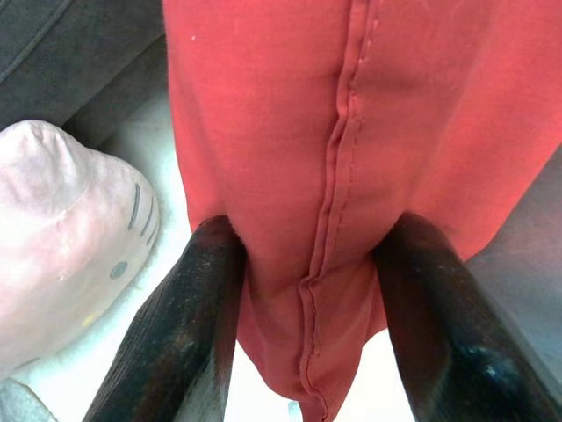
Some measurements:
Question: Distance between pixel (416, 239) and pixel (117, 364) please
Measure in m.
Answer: 0.06 m

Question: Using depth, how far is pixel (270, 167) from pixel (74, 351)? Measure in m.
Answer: 0.75 m

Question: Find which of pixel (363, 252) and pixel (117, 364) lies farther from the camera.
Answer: pixel (363, 252)

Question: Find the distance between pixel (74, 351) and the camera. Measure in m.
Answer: 0.64 m

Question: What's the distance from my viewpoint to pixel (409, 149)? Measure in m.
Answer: 0.07 m

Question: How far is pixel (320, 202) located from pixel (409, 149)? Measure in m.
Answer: 0.02 m

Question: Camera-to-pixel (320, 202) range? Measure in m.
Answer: 0.06 m

